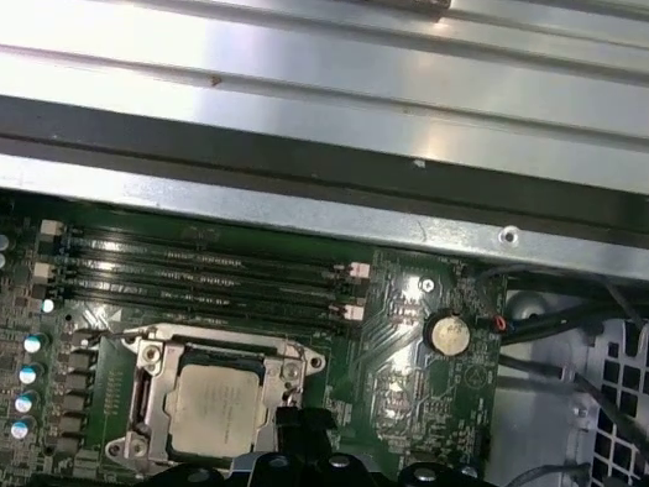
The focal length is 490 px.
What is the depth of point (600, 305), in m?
0.27
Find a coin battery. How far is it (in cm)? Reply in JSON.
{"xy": [445, 331], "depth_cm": 25.3}
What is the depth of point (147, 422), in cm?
24.2
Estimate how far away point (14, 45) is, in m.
0.28
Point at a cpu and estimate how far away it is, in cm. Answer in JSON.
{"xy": [213, 408], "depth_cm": 24.2}
